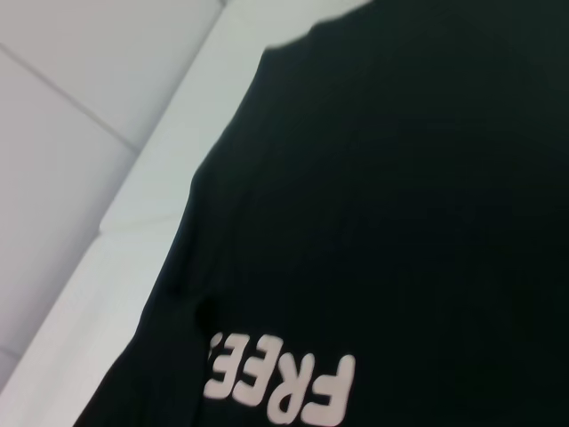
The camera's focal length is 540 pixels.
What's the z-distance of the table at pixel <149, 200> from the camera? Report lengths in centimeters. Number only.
79.4
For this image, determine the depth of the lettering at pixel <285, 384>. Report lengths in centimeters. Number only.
39.2
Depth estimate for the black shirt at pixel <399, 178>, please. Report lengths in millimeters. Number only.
440
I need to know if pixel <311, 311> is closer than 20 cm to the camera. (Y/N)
N
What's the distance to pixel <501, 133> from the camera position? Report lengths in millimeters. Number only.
394
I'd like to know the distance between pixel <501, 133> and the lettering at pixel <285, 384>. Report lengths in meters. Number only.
0.240
